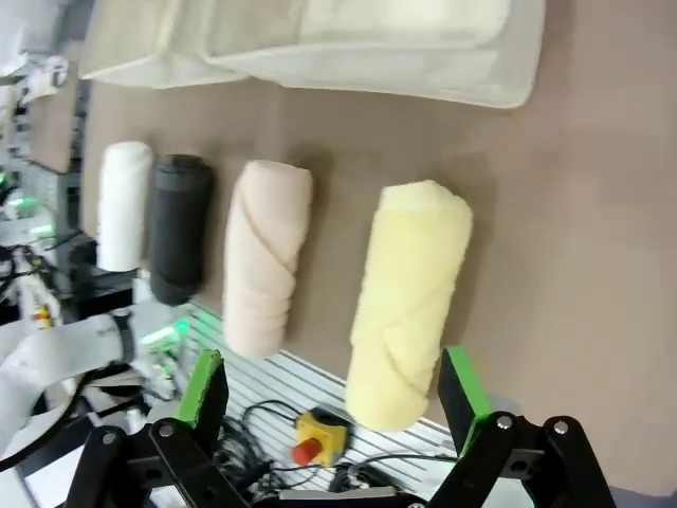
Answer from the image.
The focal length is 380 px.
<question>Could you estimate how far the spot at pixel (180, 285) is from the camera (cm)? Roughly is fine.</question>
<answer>49 centimetres.</answer>
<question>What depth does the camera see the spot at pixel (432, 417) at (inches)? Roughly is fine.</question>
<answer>15 inches.</answer>
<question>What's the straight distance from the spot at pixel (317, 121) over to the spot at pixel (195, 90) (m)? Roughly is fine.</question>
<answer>0.24 metres.</answer>
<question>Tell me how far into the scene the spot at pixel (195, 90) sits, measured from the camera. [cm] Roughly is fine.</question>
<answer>50 centimetres.</answer>
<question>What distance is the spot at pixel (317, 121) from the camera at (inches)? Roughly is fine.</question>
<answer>15 inches.</answer>
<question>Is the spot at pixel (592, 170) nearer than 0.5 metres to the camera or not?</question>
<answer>Yes.</answer>
